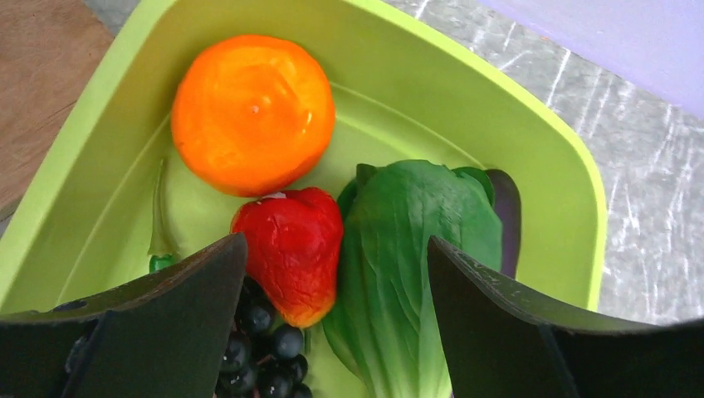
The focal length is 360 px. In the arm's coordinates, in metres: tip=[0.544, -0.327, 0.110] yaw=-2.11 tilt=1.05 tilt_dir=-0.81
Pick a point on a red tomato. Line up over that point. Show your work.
Red tomato: at (290, 240)
Where the gripper would land: (313, 242)
Gap right in the image ~ -0.012 m
Gap up in the image ~ 0.001 m
Image right, in the arm's axes = (cos(yaw), sin(yaw)) = (cos(-2.11), sin(-2.11)) = (-0.513, -0.858)
Image up, in the arm's axes = (-sin(yaw), cos(yaw)) = (0.858, -0.513)
Move = gap right * image right + gap up * image up = -0.012 * (-0.513, -0.858) + 0.001 * (0.858, -0.513) = (0.007, 0.010) m
Target = tip + move = (0.544, -0.327) + (0.007, 0.010) = (0.551, -0.317) m
Distance to move = sqrt(0.007**2 + 0.010**2) = 0.012 m
Lined up already (within 0.02 m)? 0.012 < 0.02, so yes
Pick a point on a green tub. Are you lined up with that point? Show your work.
Green tub: at (515, 108)
Where the gripper would land: (313, 242)
Gap right in the image ~ 0.112 m
Gap up in the image ~ 0.078 m
Image right, in the arm's axes = (cos(yaw), sin(yaw)) = (cos(-2.11), sin(-2.11)) = (-0.513, -0.858)
Image up, in the arm's axes = (-sin(yaw), cos(yaw)) = (0.858, -0.513)
Move = gap right * image right + gap up * image up = 0.112 * (-0.513, -0.858) + 0.078 * (0.858, -0.513) = (0.009, -0.136) m
Target = tip + move = (0.544, -0.327) + (0.009, -0.136) = (0.553, -0.463) m
Distance to move = sqrt(0.009**2 + (-0.136)**2) = 0.136 m
Lined up (within 0.02 m)? 0.136 >= 0.02, so no
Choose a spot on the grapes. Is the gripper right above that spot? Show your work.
Grapes: at (266, 348)
Where the gripper would land: (313, 242)
Gap right in the image ~ -0.016 m
Gap up in the image ~ -0.056 m
Image right, in the arm's axes = (cos(yaw), sin(yaw)) = (cos(-2.11), sin(-2.11)) = (-0.513, -0.858)
Image up, in the arm's axes = (-sin(yaw), cos(yaw)) = (0.858, -0.513)
Move = gap right * image right + gap up * image up = -0.016 * (-0.513, -0.858) + (-0.056) * (0.858, -0.513) = (-0.040, 0.042) m
Target = tip + move = (0.544, -0.327) + (-0.040, 0.042) = (0.504, -0.285) m
Distance to move = sqrt((-0.040)**2 + 0.042**2) = 0.058 m
Lined up (within 0.02 m)? 0.058 >= 0.02, so no
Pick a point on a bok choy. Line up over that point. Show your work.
Bok choy: at (415, 232)
Where the gripper would land: (313, 242)
Gap right in the image ~ 0.047 m
Gap up in the image ~ 0.005 m
Image right, in the arm's axes = (cos(yaw), sin(yaw)) = (cos(-2.11), sin(-2.11)) = (-0.513, -0.858)
Image up, in the arm's axes = (-sin(yaw), cos(yaw)) = (0.858, -0.513)
Move = gap right * image right + gap up * image up = 0.047 * (-0.513, -0.858) + 0.005 * (0.858, -0.513) = (-0.020, -0.043) m
Target = tip + move = (0.544, -0.327) + (-0.020, -0.043) = (0.524, -0.370) m
Distance to move = sqrt((-0.020)**2 + (-0.043)**2) = 0.047 m
Lined up already (within 0.02 m)? 0.047 >= 0.02, so no
